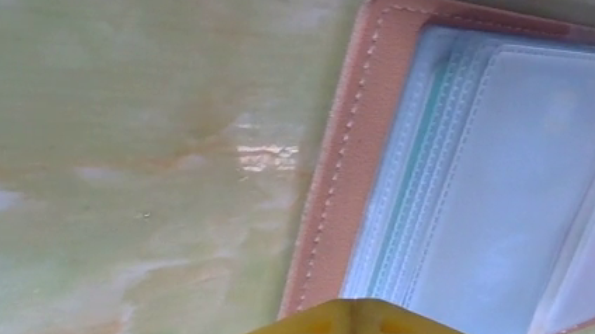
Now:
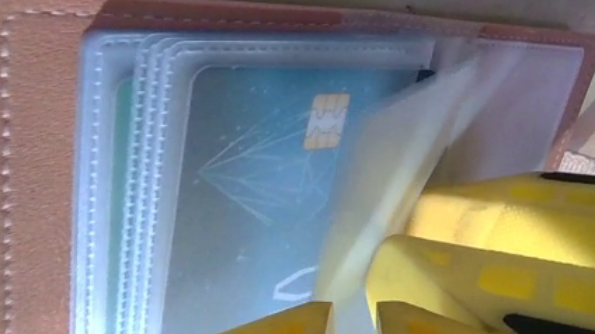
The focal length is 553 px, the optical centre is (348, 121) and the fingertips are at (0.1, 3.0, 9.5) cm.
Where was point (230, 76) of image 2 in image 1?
[507, 73]
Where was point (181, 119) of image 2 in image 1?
[473, 99]
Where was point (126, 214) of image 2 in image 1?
[416, 168]
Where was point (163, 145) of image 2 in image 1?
[458, 117]
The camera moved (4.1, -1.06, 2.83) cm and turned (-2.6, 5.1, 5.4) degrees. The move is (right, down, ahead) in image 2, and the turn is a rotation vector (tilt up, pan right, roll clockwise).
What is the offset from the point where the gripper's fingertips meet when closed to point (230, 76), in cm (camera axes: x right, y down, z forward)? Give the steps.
Match in image 1: (507, 73)
Lens distortion: small
Corrected for the turn = (507, 73) rotated by (2.6, -5.1, -5.4) degrees = (449, 37)
Disparity in x = 449 - 230 = 219 px
Pixels from centre = 449 - 348 = 101 px
Depth = (focal length * move right - pixels from centre * move ahead) / disparity = (553 * 4.1 - 101 * 2.83) / 219 = (2267.3 - 285.83) / 219 = 1981.47 / 219 = 9.0 cm
Right of the camera = (x - centre x) * depth / focal length = (230 - 348) * 9.0 / 553 = -1.9 cm
Down from the camera = (y - centre y) * depth / focal length = (76 - 121) * 9.0 / 553 = -0.7 cm
From the fingertips = (right, down, depth) - fingertips = (-1.9, -0.7, 9.0) - (0.1, 3.0, 9.5) = (-2.0, -3.7, -0.5) cm
Between the fingers? no
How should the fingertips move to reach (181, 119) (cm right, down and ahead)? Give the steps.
Match in image 1: (473, 99)
Lens distortion: small
Corrected for the turn = (473, 99) rotated by (2.6, -5.1, -5.4) degrees = (419, 65)
Disparity in x = 419 - 181 = 238 px
Pixels from centre = 419 - 348 = 71 px
Depth = (focal length * move right - pixels from centre * move ahead) / disparity = (553 * 4.1 - 71 * 2.83) / 238 = (2267.3 - 200.93) / 238 = 2066.37 / 238 = 8.7 cm
Right of the camera = (x - centre x) * depth / focal length = (181 - 348) * 8.7 / 553 = -2.6 cm
Down from the camera = (y - centre y) * depth / focal length = (119 - 121) * 8.7 / 553 = 0.0 cm
From the fingertips = (right, down, depth) - fingertips = (-2.6, 0.0, 8.7) - (0.1, 3.0, 9.5) = (-2.7, -3.0, -0.8) cm
Between the fingers? no
